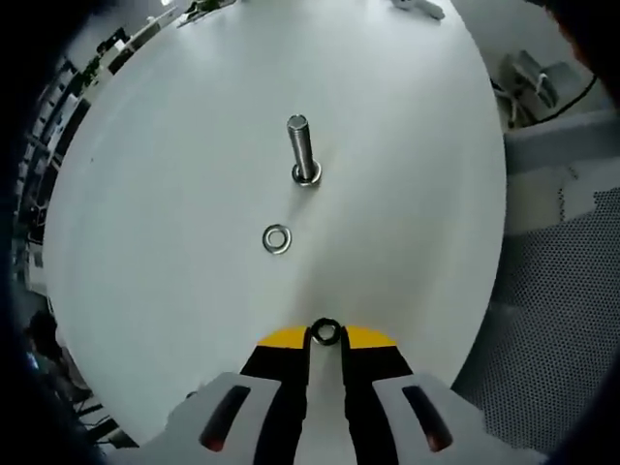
The point at (429, 267) lies at roughly 13 centimeters from the camera.
The point at (485, 200) lies at roughly 13 centimeters from the camera.
The point at (392, 75) lies at roughly 16 centimeters from the camera.
The point at (262, 331) lies at roughly 13 centimeters from the camera.
